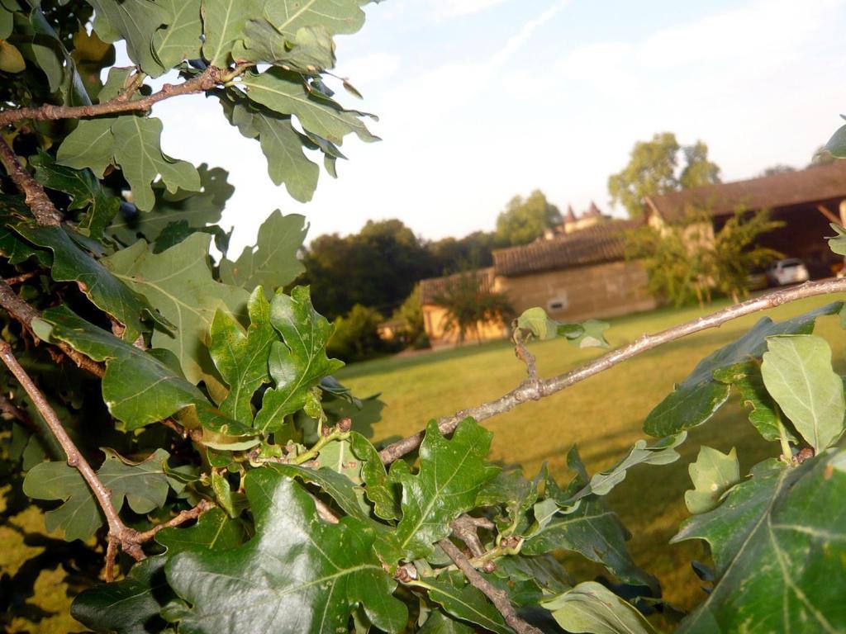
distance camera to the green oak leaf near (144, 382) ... 0.380 m
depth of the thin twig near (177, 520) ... 0.383 m
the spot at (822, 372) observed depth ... 0.378 m
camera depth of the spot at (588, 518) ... 0.387 m
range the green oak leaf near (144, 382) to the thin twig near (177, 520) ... 0.061 m
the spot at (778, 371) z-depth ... 0.379 m
